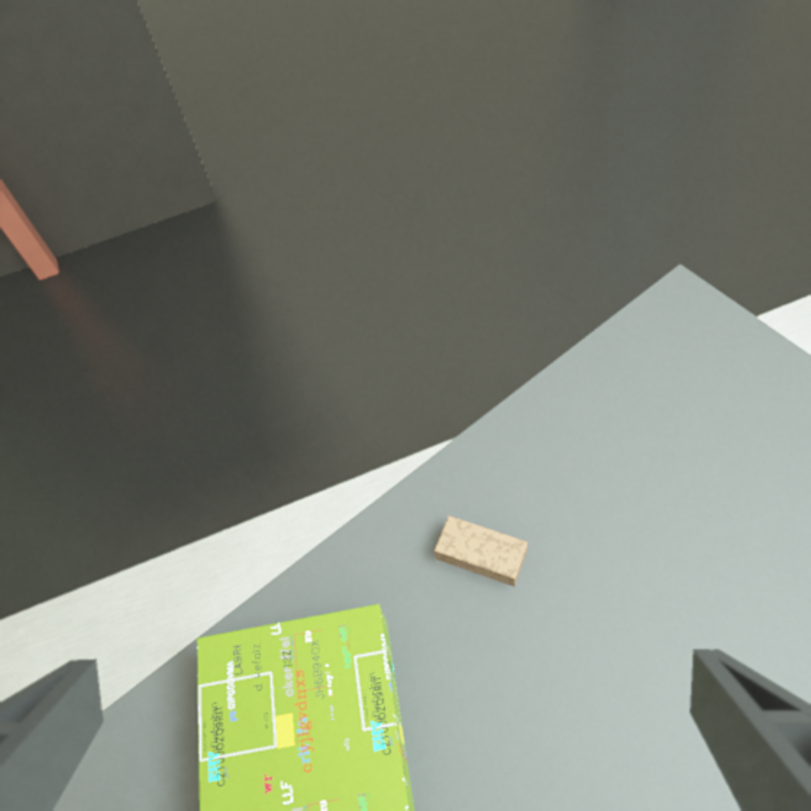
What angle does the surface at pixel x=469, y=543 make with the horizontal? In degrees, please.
0°
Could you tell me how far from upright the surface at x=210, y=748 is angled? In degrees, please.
90°
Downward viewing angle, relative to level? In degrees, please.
57°
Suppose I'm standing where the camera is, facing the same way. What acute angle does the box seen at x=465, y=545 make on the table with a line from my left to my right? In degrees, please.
22°
